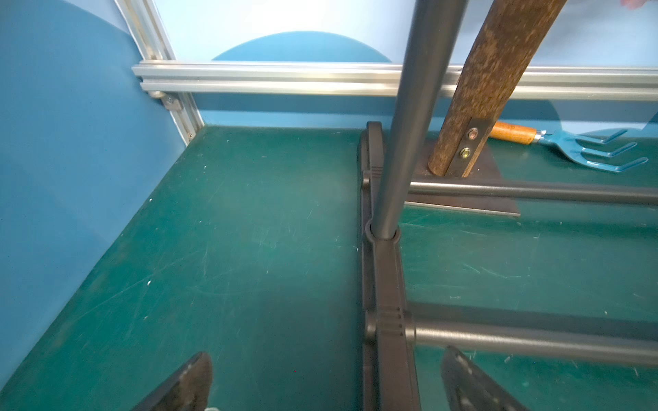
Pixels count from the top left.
What depth would a depth sensor at the camera report for the dark green table mat at (x=212, y=249)? (in meters) Roughly is fine. Use a full sentence.
=> The camera's distance to the dark green table mat at (x=212, y=249) comes out to 0.24 metres.
What depth would a depth sensor at the camera report for the spot at pixel (x=575, y=102)? (in meters) Roughly is fine. Use a full sentence.
=> The camera's distance to the spot at pixel (x=575, y=102) comes out to 0.33 metres.
What depth would a depth sensor at the camera report for the spot at pixel (x=531, y=117)? (in meters) Roughly is fine. Use a full sentence.
=> The camera's distance to the spot at pixel (x=531, y=117) comes out to 0.35 metres.
What depth would a depth sensor at the camera report for the spot at pixel (x=248, y=95)? (in meters) Roughly is fine. Use a full sentence.
=> The camera's distance to the spot at pixel (x=248, y=95) comes out to 0.36 metres.
What depth would a depth sensor at the camera report for the spot at pixel (x=165, y=29)? (in meters) Roughly is fine. Use a full sentence.
=> The camera's distance to the spot at pixel (x=165, y=29) comes out to 0.33 metres.
What depth would a depth sensor at the camera report for the spot at pixel (x=324, y=313)? (in meters) Roughly is fine. Use a full sentence.
=> The camera's distance to the spot at pixel (x=324, y=313) comes out to 0.20 metres.
Estimate how far from the lens the spot at pixel (x=179, y=320) is. (in meters) Roughly is fine. Use a full sentence.
=> The spot at pixel (x=179, y=320) is at a depth of 0.20 metres.
I want to know how far the spot at pixel (x=115, y=388) is from the camera. (in meters) Roughly is fine. Use a full sentence.
=> The range from the camera to the spot at pixel (x=115, y=388) is 0.17 metres.
